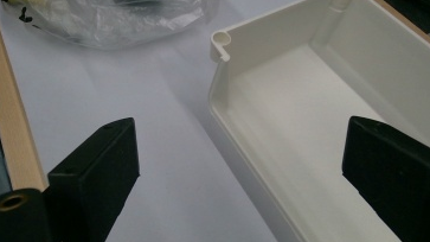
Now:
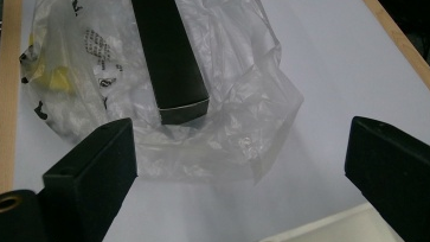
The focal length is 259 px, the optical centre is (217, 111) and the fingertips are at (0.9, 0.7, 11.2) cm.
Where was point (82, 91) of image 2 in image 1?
out of view
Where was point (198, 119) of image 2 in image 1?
out of view
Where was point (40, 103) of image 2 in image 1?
[24, 10]
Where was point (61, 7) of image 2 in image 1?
out of view
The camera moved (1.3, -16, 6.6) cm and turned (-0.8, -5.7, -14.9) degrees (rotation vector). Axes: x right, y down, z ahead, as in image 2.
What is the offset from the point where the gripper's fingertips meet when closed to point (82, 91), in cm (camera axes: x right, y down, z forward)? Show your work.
Same point in image 1: out of view, so can't triangulate
Estimated depth: about 22.2 cm
Right of the camera = (x - centre x) * depth / focal length = (82 - 217) * 22.2 / 259 = -11.6 cm
Down from the camera = (y - centre y) * depth / focal length = (91 - 111) * 22.2 / 259 = -1.7 cm
Offset = (right, down, depth) - fingertips = (-11.6, -1.7, 22.2) - (0.9, 0.7, 11.2) = (-12.5, -2.4, 11.0) cm
Between the fingers? no
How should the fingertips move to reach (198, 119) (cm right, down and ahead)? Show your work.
Same point in image 1: out of view, so can't triangulate
Estimated depth: about 26.4 cm
Right of the camera = (x - centre x) * depth / focal length = (198 - 217) * 26.4 / 259 = -1.9 cm
Down from the camera = (y - centre y) * depth / focal length = (119 - 111) * 26.4 / 259 = 0.8 cm
Offset = (right, down, depth) - fingertips = (-1.9, 0.8, 26.4) - (0.9, 0.7, 11.2) = (-2.8, 0.1, 15.2) cm
Between the fingers? no
